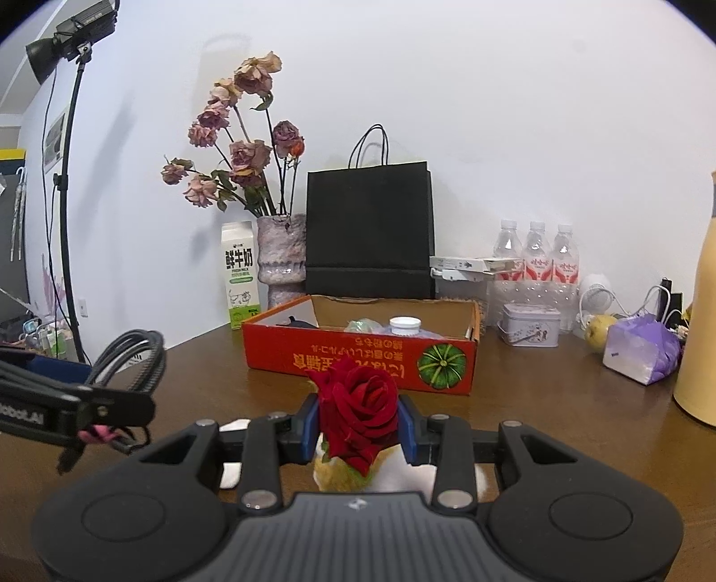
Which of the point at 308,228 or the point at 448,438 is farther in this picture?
the point at 308,228

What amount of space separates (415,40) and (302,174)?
44.4 cm

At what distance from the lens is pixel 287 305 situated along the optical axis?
0.59 m

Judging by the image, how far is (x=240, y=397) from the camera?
39.6cm

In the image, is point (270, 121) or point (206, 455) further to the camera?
point (270, 121)

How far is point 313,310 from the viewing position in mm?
673

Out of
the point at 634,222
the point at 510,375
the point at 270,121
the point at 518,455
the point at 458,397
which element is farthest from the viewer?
the point at 270,121

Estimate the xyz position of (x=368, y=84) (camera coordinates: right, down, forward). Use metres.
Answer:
(0.022, -0.555, 0.631)

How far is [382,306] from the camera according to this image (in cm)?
62.6

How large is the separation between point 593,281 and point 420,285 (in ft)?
1.19

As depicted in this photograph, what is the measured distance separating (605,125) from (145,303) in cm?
148.2

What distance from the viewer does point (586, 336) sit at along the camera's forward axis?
49.0 cm

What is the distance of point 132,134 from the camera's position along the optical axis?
88.4 cm

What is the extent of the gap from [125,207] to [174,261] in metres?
0.37

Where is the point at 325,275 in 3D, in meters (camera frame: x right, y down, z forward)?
(-0.069, -0.096, 0.663)

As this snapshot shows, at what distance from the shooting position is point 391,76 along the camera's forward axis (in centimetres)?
61.0

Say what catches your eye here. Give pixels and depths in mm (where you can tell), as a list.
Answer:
- light stand [62,181]
- cable [129,354]
- red rose [361,412]: 128 mm

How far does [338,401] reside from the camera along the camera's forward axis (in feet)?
0.42
